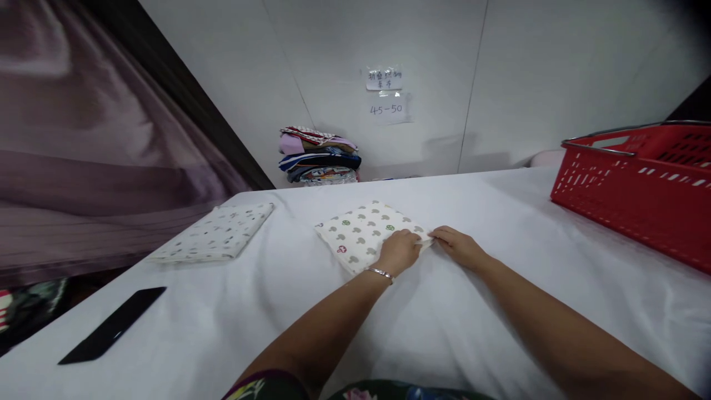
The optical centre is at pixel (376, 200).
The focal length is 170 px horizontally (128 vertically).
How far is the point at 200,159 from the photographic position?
1.19 meters

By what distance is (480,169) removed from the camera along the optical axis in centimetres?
142.1

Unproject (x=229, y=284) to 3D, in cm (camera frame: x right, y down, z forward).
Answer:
(-36.4, 27.5, 42.7)

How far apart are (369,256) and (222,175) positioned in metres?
1.57

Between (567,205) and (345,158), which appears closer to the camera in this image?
(567,205)

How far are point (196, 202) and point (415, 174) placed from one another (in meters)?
1.67

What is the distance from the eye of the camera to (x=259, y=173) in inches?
62.25

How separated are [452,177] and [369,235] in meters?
0.53

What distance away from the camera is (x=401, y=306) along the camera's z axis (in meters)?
0.34

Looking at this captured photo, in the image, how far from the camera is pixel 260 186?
171.8cm

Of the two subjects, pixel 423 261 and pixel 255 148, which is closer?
pixel 423 261

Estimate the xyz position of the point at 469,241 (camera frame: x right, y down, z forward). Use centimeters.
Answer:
(20.3, 11.9, 37.8)

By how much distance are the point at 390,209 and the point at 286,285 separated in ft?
1.21

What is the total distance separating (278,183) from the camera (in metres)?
1.32

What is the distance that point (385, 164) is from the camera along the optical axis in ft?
4.51

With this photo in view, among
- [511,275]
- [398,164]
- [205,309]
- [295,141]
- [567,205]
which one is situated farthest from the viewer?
[398,164]

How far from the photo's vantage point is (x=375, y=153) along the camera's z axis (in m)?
1.30

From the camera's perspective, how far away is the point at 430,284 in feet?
1.19

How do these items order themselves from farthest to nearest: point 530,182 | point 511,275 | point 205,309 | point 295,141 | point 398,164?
1. point 398,164
2. point 295,141
3. point 530,182
4. point 205,309
5. point 511,275

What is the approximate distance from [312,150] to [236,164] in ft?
3.05

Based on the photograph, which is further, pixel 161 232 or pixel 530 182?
pixel 161 232

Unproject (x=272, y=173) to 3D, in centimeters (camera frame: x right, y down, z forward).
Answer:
(-77.0, -26.1, 126.9)

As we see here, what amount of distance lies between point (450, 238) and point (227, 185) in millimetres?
1752
